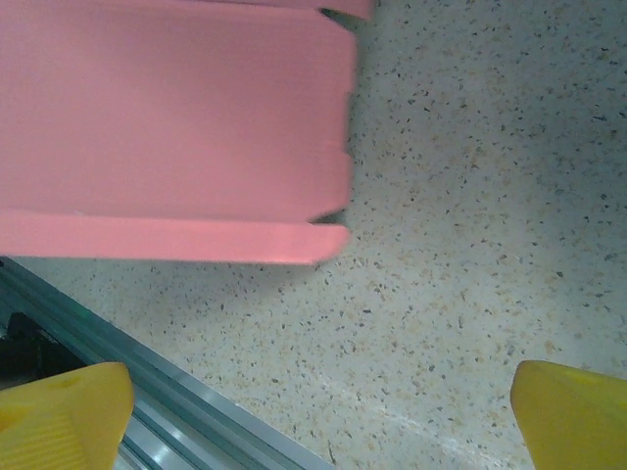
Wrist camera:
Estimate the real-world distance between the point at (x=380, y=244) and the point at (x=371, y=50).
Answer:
About 13.0 cm apart.
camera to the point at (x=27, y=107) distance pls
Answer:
Estimated at 23.0 cm.
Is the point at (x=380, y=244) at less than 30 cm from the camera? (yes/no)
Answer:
Yes.
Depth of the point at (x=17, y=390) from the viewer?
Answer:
Around 7.6 cm.
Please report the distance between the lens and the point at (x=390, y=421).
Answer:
Maybe 21.7 cm.
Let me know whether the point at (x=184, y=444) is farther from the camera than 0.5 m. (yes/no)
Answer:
No.
